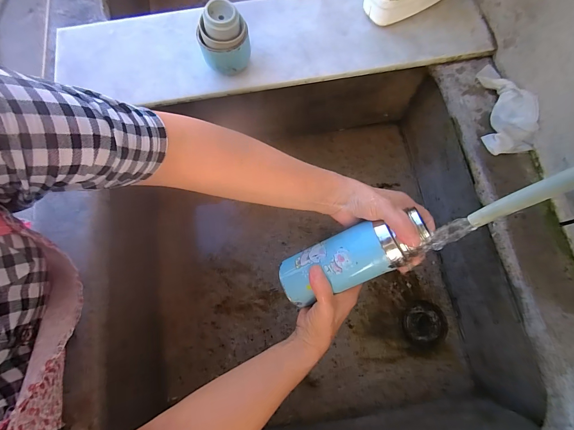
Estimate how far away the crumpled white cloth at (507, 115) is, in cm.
38.5
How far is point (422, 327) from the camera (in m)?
0.526
